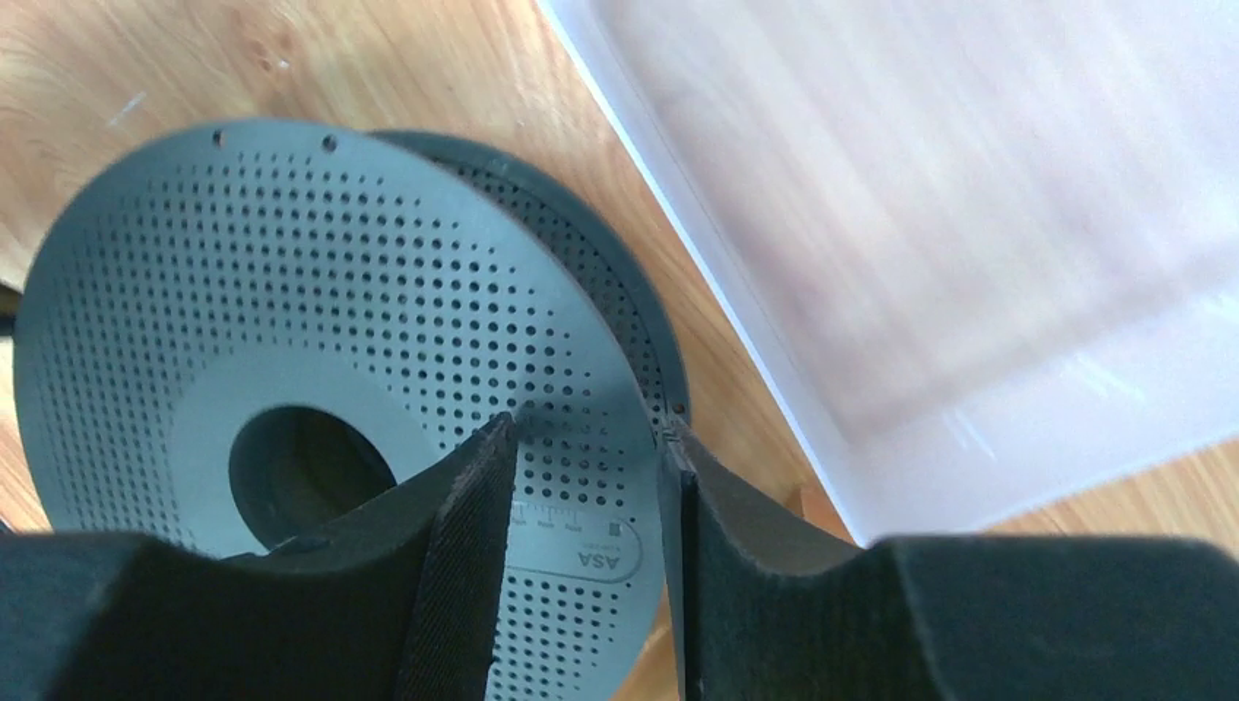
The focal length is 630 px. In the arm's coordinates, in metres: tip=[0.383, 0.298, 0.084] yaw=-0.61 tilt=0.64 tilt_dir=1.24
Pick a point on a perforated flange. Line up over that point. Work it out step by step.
Perforated flange: at (276, 269)
Spot straight below the gripper: (588, 429)
Gap right in the picture ≈ -0.078 m
Gap up in the picture ≈ 0.036 m
Picture right, in the arm's axes = (cos(yaw), sin(yaw)) = (cos(-0.61), sin(-0.61)) = (0.820, -0.573)
Picture up, in the arm's axes = (-sin(yaw), cos(yaw)) = (0.573, 0.820)
Move = gap right · picture right + gap up · picture up = -0.078 · (0.820, -0.573) + 0.036 · (0.573, 0.820) = (-0.043, 0.074) m
Target = tip + move = (0.383, 0.298) + (-0.043, 0.074) = (0.340, 0.372) m
Distance to move = √((-0.043)² + 0.074²) = 0.086 m
Lined up before the move (within 0.02 m)? 0.086 ≥ 0.02, so no
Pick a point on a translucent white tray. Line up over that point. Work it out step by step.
Translucent white tray: at (940, 171)
Spot straight below the gripper: (588, 429)
Gap right in the picture ≈ 0.087 m
Gap up in the picture ≈ 0.060 m
Picture right, in the arm's axes = (cos(yaw), sin(yaw)) = (cos(-0.61), sin(-0.61)) = (0.820, -0.573)
Picture up, in the arm's axes = (-sin(yaw), cos(yaw)) = (0.573, 0.820)
Move = gap right · picture right + gap up · picture up = 0.087 · (0.820, -0.573) + 0.060 · (0.573, 0.820) = (0.106, -0.001) m
Target = tip + move = (0.383, 0.298) + (0.106, -0.001) = (0.489, 0.297) m
Distance to move = √(0.106² + (-0.001)²) = 0.106 m
Lined up before the move (within 0.02 m)? 0.106 ≥ 0.02, so no
